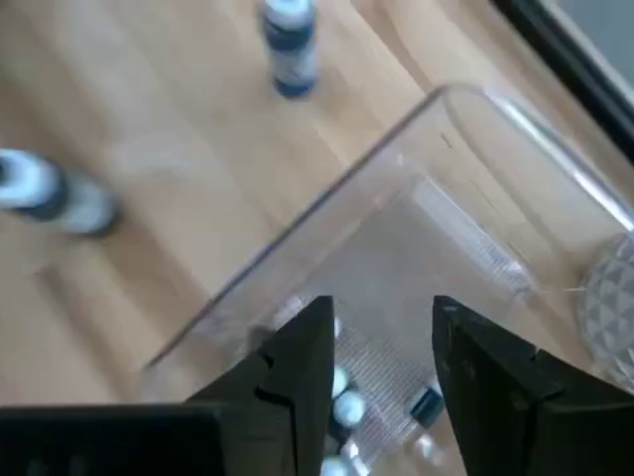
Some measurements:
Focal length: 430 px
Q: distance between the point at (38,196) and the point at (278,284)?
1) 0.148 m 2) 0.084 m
1
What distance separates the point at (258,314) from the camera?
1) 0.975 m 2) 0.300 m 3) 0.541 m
2
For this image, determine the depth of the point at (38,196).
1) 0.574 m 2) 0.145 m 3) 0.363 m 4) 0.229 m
4
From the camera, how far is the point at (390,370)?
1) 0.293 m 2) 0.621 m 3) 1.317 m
1
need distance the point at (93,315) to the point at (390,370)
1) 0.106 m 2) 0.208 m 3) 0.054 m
2
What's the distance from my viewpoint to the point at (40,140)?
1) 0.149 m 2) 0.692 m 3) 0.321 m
3
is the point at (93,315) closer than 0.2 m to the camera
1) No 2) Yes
1
